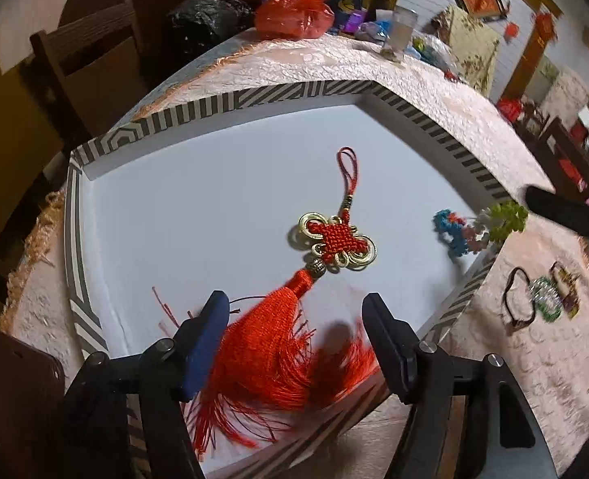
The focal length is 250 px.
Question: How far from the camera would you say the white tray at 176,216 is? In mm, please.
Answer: 151 mm

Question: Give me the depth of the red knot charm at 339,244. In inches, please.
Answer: 5.9 in

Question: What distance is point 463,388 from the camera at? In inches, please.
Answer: 2.3 in

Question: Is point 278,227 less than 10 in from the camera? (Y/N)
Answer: Y

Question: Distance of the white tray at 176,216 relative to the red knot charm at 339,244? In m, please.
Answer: 0.106 m

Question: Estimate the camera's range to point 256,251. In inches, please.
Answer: 5.8 in

